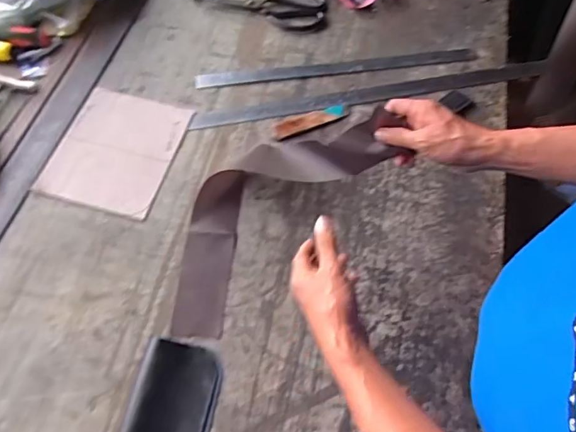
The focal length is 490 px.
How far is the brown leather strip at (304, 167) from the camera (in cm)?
65.8
